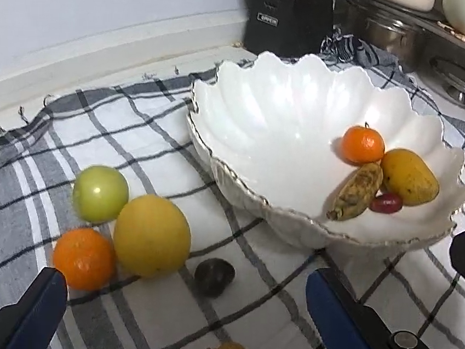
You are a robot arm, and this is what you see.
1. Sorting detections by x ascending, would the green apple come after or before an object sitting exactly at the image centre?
Before.
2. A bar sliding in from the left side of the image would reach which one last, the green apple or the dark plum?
The dark plum.
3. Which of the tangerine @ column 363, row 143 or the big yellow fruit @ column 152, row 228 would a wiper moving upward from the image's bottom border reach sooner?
The big yellow fruit.
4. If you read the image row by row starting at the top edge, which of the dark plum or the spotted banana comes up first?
The spotted banana.
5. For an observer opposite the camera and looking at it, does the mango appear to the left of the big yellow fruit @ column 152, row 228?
Yes.
